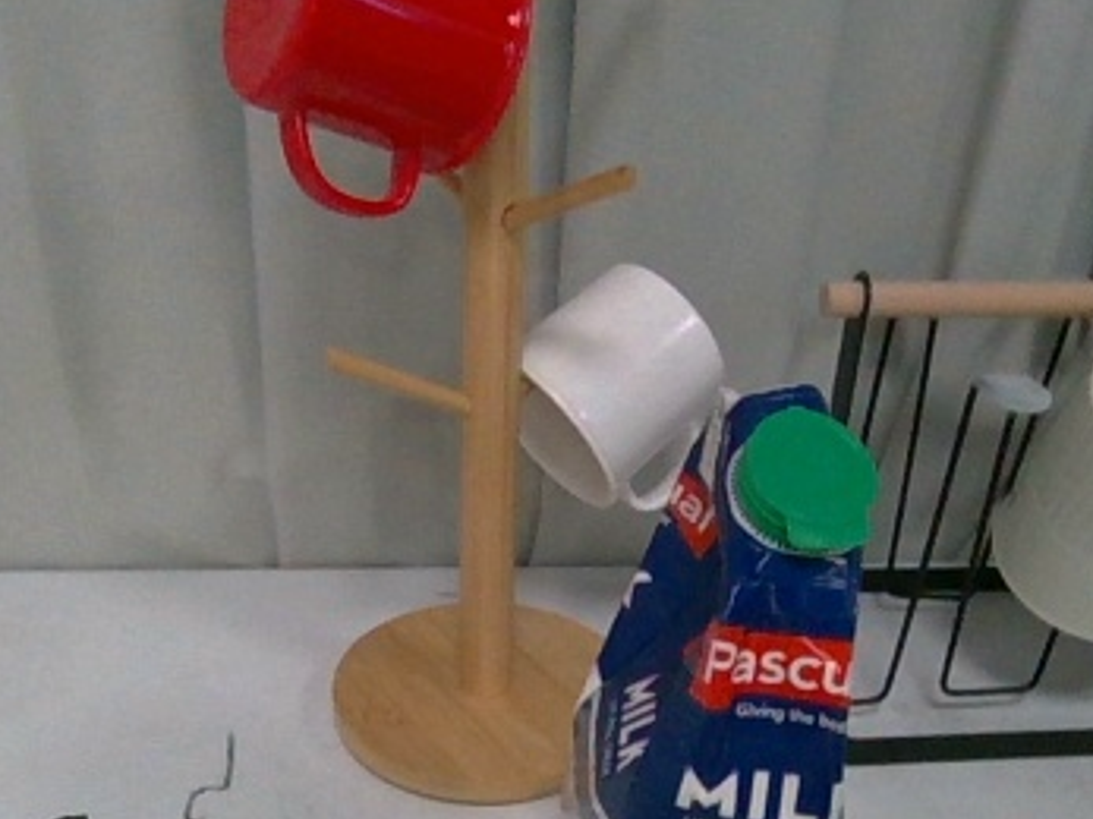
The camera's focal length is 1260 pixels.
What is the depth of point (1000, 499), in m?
0.518
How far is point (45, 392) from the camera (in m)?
0.543
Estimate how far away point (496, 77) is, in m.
0.364
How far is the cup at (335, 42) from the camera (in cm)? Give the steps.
True size ≈ 8.5 cm
Edges: (228, 9), (507, 97)
Apparent size = √((507 - 228)² + (97 - 9)²) = 293 px
Depth = focal length × true size / apparent size = 1260 × 8.5 / 293 = 36.6 cm
